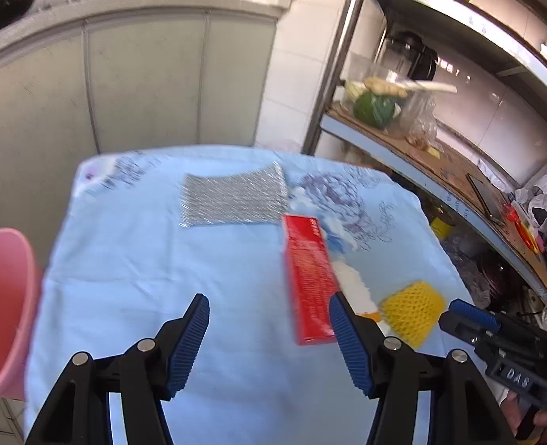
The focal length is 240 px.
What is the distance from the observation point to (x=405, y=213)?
0.354 meters

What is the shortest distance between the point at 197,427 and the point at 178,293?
0.390 feet

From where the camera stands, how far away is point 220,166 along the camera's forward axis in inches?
12.79

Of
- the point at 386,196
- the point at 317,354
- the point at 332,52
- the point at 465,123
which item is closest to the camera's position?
the point at 317,354

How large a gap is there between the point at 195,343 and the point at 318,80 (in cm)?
103.3

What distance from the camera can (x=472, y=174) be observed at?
0.525m

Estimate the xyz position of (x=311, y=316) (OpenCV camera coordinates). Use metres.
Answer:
(0.032, 0.077, 0.188)

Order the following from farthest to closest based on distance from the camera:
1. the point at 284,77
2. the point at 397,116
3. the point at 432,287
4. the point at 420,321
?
the point at 284,77 > the point at 397,116 > the point at 432,287 > the point at 420,321

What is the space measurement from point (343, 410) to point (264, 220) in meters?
0.215

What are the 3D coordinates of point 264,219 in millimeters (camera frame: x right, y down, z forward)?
(-10, -3, 280)

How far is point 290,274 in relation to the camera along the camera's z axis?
0.225 meters

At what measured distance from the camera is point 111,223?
23.3 centimetres

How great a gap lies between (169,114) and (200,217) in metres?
0.628

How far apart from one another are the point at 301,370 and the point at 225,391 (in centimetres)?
6.5

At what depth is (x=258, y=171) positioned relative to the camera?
31.3 cm

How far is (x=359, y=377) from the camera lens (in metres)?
0.071

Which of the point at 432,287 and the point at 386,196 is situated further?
the point at 386,196

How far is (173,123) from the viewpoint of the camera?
0.744 metres

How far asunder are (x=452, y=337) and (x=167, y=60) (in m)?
0.900

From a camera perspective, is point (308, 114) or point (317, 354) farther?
point (308, 114)

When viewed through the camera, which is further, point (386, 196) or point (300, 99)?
point (300, 99)

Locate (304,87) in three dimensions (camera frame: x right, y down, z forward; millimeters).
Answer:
(132, -580, 926)

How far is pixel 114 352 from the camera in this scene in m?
0.146
